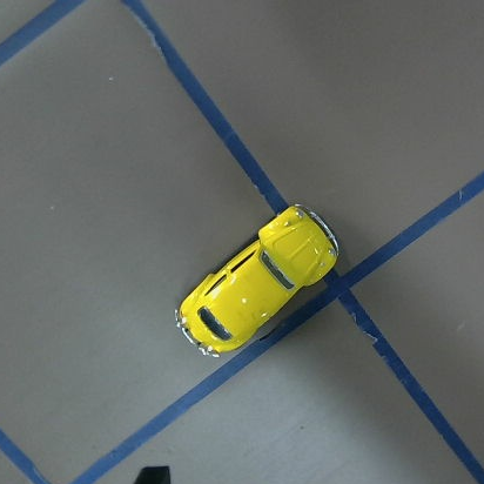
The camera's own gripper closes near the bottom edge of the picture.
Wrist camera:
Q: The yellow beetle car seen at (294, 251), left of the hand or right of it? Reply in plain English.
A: That's left.
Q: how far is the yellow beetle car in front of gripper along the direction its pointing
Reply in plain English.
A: Something like 0.159 m.
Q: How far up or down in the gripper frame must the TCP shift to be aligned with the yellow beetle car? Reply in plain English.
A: Roughly 0.059 m up.
